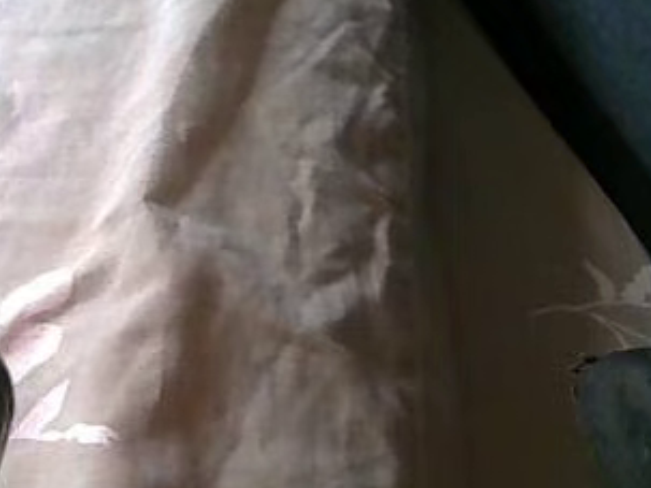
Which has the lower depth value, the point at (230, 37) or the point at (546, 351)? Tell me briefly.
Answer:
It looks like the point at (230, 37) is nearer.
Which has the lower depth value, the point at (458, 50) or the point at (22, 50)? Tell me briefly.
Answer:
It looks like the point at (22, 50) is nearer.
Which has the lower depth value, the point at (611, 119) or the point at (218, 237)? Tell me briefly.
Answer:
It looks like the point at (218, 237) is nearer.
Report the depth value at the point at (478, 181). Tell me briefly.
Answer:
About 431 millimetres from the camera.
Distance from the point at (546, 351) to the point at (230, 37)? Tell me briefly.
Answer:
193 millimetres or so.
